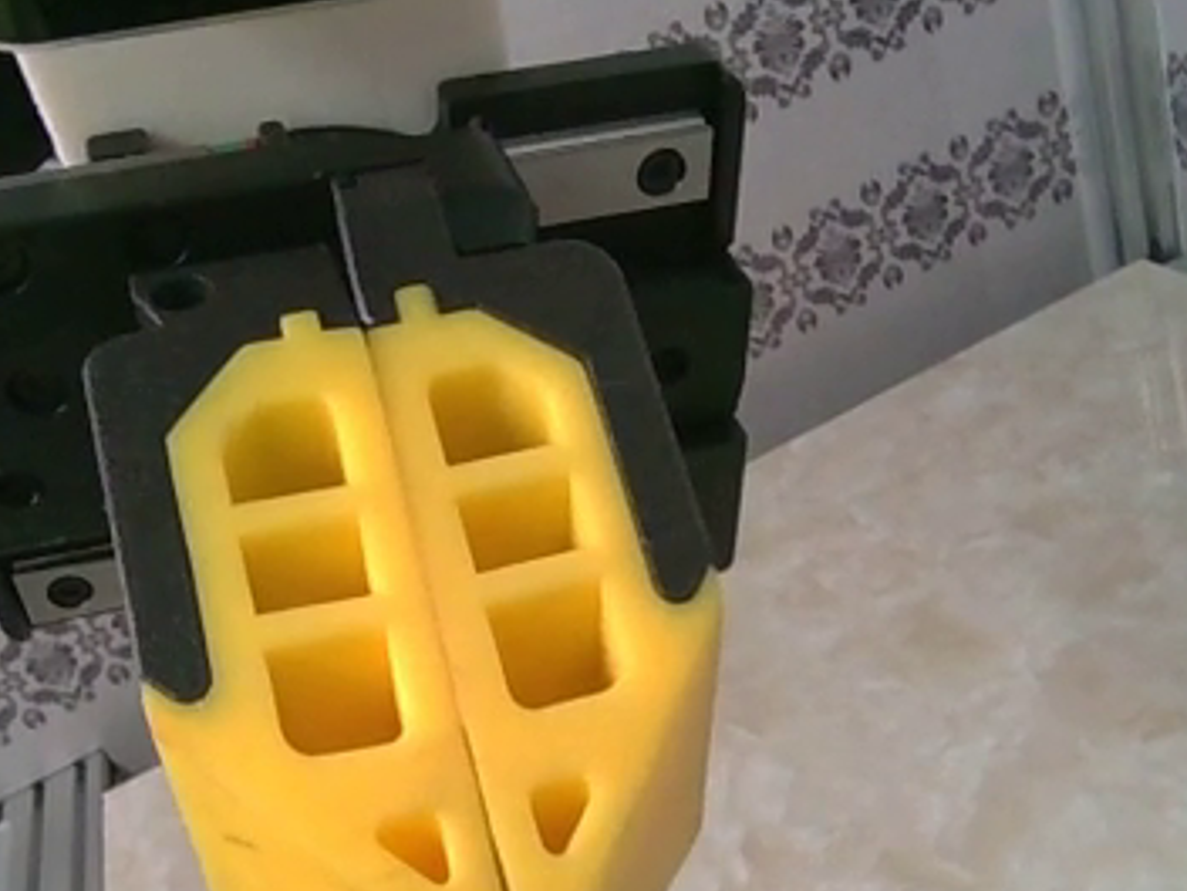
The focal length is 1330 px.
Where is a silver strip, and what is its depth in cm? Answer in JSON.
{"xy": [598, 173], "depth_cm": 15.4}
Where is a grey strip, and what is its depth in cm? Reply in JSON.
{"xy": [996, 177], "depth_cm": 80.5}
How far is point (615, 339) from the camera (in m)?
0.125
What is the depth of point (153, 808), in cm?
76.5
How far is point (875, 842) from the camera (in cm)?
53.2
